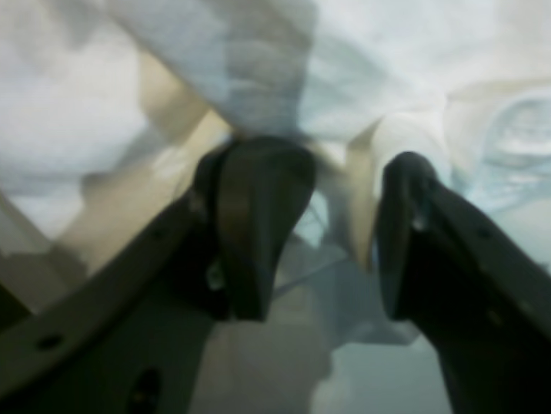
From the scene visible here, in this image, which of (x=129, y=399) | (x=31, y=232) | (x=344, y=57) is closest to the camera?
(x=129, y=399)

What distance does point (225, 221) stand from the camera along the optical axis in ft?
0.282

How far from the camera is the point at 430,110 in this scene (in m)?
0.113

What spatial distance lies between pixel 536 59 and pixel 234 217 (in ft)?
0.327

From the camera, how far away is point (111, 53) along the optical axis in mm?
131

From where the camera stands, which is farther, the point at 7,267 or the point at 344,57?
the point at 7,267

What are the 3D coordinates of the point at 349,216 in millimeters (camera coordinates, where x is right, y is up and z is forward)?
(24, -3, 134)

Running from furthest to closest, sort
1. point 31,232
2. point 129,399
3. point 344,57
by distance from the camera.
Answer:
point 31,232
point 344,57
point 129,399

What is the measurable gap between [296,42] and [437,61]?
3.9cm

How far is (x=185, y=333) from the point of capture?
88 millimetres

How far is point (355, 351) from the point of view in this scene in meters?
0.179

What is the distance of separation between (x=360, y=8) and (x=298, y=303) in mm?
111

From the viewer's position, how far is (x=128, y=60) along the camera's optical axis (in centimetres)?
13.2

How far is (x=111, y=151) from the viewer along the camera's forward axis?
139 mm

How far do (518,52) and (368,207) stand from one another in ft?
0.211

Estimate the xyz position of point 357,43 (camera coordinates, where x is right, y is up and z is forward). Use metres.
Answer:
(0.022, 0.044, 0.109)

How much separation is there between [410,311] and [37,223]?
5.33 inches

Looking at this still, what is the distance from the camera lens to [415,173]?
0.300 feet

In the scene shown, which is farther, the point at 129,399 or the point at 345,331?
the point at 345,331

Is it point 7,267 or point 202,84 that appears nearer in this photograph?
point 202,84

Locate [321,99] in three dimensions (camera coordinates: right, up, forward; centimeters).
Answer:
(1.3, 3.0, 11.5)

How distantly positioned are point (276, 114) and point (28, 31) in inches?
2.88

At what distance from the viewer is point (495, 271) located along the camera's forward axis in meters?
0.063
